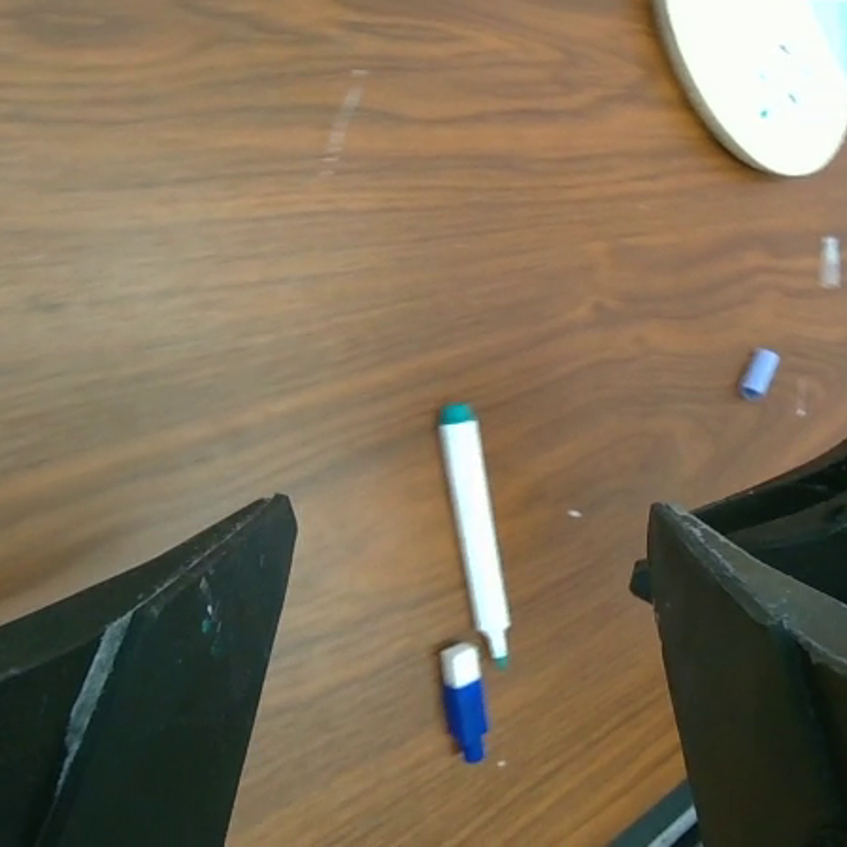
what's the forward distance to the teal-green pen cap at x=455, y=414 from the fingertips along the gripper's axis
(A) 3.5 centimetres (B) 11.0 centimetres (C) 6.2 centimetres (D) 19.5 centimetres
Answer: B
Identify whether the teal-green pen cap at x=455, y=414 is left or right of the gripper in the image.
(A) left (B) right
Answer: A
